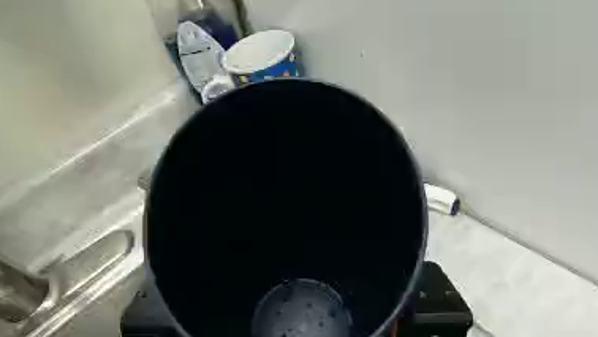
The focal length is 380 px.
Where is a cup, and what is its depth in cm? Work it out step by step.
Location: (268, 54)
Edge pixels: (222, 62), (297, 51)
Apparent size = √((297 - 222)² + (62 - 51)²) = 76 px
Actual size ≈ 8.9 cm
Distance from the camera = focal length · actual size / apparent size = 380 · 8.9 / 76 = 44.5 cm
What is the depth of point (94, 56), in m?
0.466
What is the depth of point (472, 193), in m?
0.368
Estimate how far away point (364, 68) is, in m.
0.383
